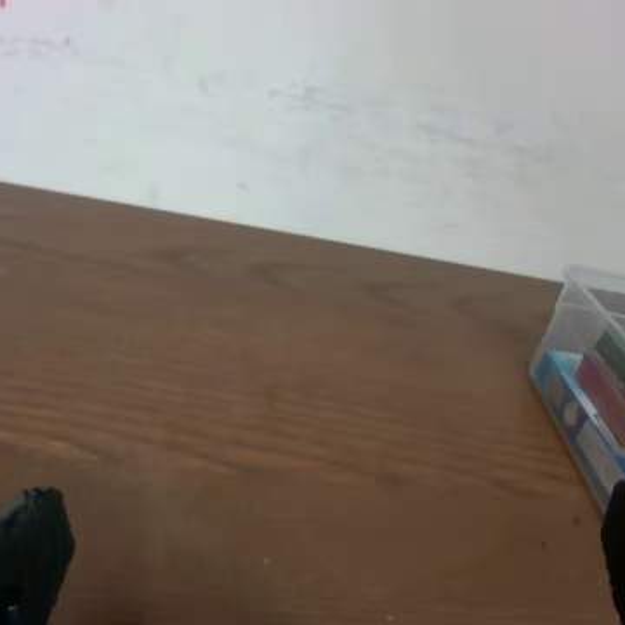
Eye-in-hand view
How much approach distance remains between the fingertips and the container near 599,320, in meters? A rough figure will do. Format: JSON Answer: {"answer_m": 0.29}
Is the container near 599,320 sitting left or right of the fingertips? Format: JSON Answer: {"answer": "right"}
